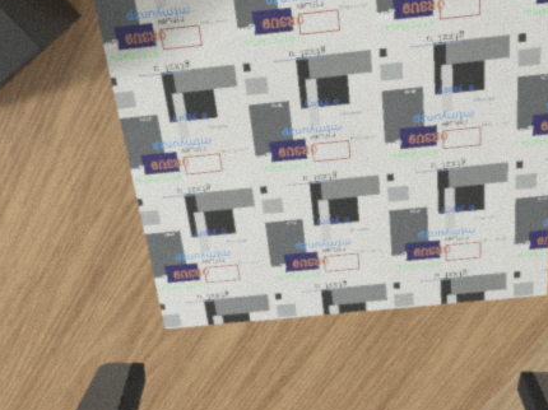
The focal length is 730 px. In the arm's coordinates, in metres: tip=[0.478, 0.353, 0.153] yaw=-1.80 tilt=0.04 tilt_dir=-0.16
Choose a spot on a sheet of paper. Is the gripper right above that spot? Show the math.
Sheet of paper: at (331, 85)
Spot straight below the gripper: (307, 54)
Offset right in the image ≈ 0.013 m
Offset up in the image ≈ -0.015 m
Image right, in the arm's axes = (cos(yaw), sin(yaw)) = (cos(-1.80), sin(-1.80)) = (-0.227, -0.974)
Image up, in the arm's axes = (-sin(yaw), cos(yaw)) = (0.974, -0.227)
Move = offset right × image right + offset up × image up = 0.013 × (-0.227, -0.974) + (-0.015) × (0.974, -0.227) = (-0.018, -0.009) m
Target = tip + move = (0.478, 0.353) + (-0.018, -0.009) = (0.460, 0.344) m
Length of the move = √((-0.018)² + (-0.009)²) = 0.02012 m
Lined up (within 0.02 m)? 0.02012 ≥ 0.02, so no
